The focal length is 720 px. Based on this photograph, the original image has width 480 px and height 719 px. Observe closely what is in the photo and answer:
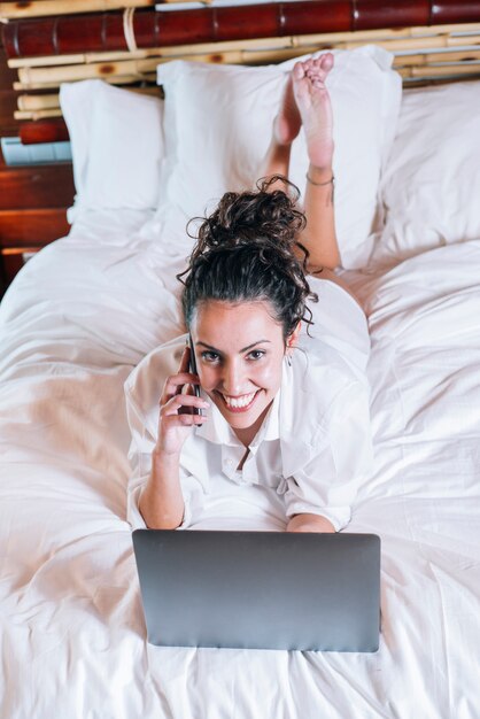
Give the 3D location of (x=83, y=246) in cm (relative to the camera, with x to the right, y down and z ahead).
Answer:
(-44, -32, 204)

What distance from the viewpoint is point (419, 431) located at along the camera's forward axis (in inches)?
50.9

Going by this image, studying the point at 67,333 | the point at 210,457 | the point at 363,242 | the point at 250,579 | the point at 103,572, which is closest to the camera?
the point at 250,579

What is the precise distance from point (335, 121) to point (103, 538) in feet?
4.37

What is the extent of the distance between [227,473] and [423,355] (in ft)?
1.58

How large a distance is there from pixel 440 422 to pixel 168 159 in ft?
4.15

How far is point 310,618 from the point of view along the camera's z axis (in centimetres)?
92

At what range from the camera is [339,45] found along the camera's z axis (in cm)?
220

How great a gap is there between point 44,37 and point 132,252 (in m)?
0.84

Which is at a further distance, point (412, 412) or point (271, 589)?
point (412, 412)

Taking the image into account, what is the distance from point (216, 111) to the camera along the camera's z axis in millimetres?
2029

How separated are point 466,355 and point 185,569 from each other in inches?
31.8

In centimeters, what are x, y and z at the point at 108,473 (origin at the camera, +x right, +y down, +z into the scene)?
(-24, 21, 131)

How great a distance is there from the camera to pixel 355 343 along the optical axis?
144 cm

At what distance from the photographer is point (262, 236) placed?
1080mm

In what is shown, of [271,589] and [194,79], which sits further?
[194,79]

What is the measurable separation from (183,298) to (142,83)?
1490mm

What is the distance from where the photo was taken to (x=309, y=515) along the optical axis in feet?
3.87

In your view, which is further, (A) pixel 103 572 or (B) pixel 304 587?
(A) pixel 103 572

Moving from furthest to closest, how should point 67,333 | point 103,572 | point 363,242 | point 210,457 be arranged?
point 363,242
point 67,333
point 210,457
point 103,572

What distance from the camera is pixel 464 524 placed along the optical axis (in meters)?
1.12

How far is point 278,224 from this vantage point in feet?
3.73

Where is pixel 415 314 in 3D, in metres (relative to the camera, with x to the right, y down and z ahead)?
(0.37, -0.10, 1.52)
